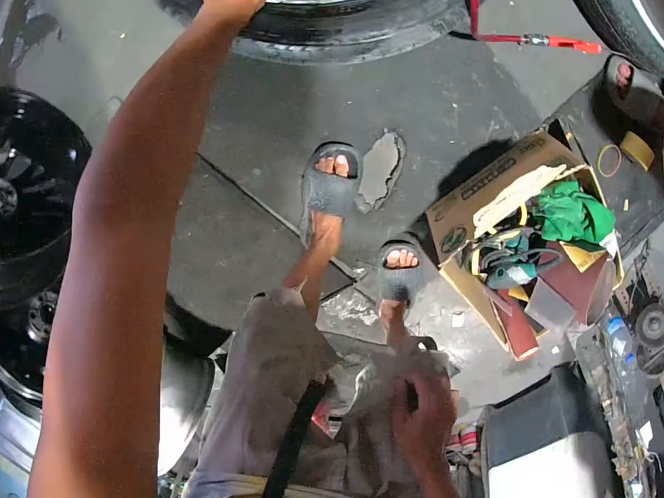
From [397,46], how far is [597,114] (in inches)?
20.93

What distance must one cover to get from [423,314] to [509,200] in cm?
52.4

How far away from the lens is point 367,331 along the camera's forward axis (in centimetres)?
102.5

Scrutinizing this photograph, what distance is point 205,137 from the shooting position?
673 mm

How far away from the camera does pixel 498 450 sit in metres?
1.101

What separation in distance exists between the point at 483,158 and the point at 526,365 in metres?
0.901

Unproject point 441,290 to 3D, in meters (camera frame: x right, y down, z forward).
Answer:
(0.301, 0.113, 0.883)

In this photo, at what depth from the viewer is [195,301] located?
1.007 metres

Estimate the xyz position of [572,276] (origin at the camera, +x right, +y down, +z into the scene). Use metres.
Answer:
(0.474, 0.053, 0.533)

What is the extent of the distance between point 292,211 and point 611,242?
2.299 feet

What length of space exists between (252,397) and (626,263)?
3.869 ft

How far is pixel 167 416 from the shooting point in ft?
2.705

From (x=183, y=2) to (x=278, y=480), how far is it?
0.653 meters

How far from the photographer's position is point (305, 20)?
0.376 m

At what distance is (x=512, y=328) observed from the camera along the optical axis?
26.62 inches

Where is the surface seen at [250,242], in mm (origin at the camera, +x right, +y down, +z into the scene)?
(-210, -18, 849)

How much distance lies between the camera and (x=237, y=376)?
0.366m

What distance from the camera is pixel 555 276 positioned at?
0.571 metres
